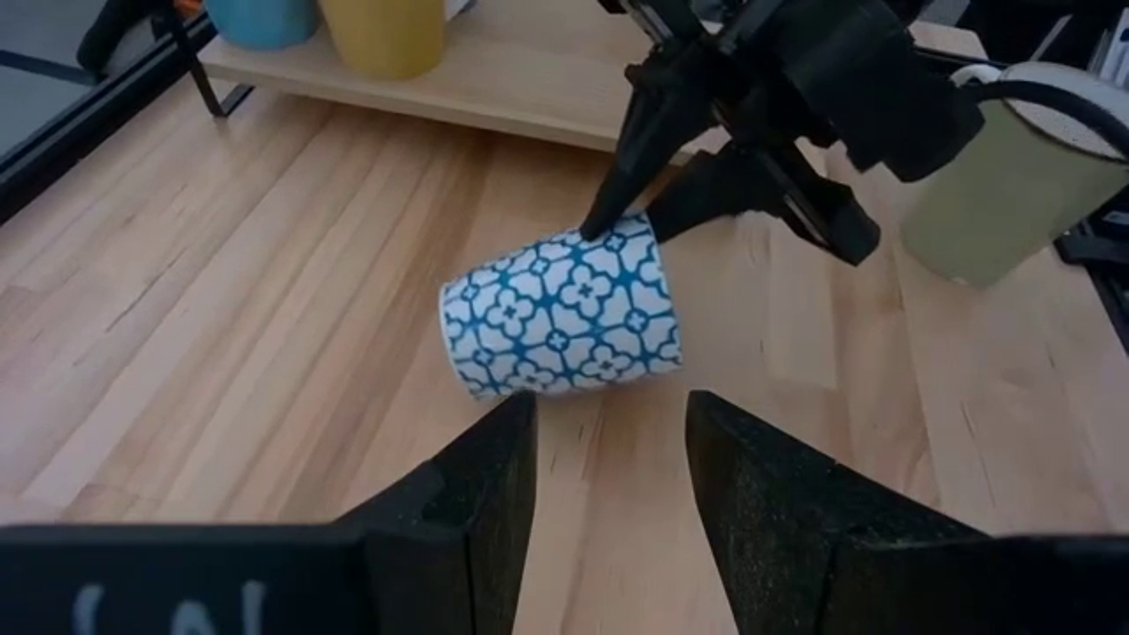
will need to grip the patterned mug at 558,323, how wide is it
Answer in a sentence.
The width of the patterned mug at 558,323 is 7.2 centimetres.
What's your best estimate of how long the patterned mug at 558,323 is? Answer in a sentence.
The object referred to as the patterned mug at 558,323 is roughly 10.6 centimetres long.
